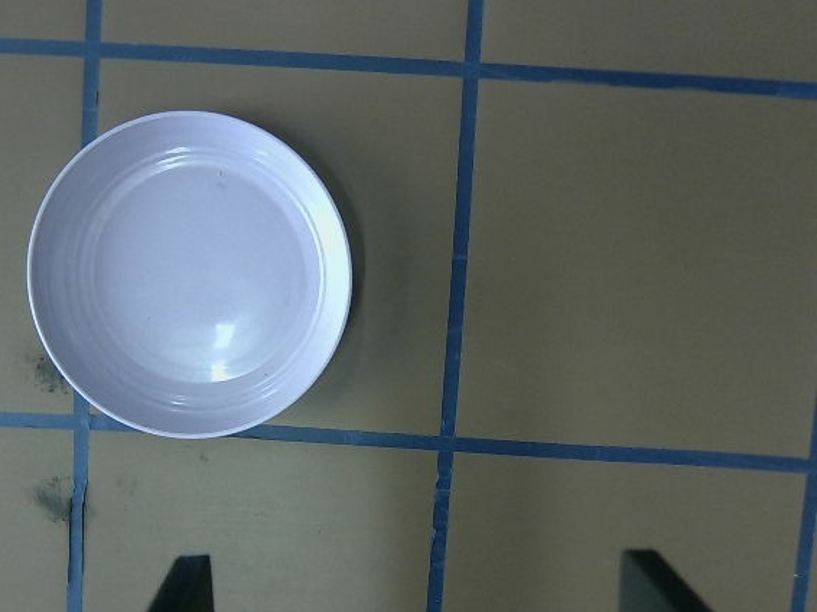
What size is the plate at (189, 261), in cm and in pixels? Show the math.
Physical size ≈ 20.0 cm
Opposite edges: (189, 111), (189, 436)
Apparent size = 436 - 111 = 325 px
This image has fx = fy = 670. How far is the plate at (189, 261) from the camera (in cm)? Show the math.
Depth = focal length · physical size / apparent size = 670 · 20.0 / 325 = 41.2 cm
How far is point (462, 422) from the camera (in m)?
0.439
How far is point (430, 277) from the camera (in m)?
0.434
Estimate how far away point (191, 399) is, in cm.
43.3
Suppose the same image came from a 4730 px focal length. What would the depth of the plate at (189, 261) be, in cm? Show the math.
Depth = focal length · physical size / apparent size = 4730 · 20.0 / 325 = 291.1 cm
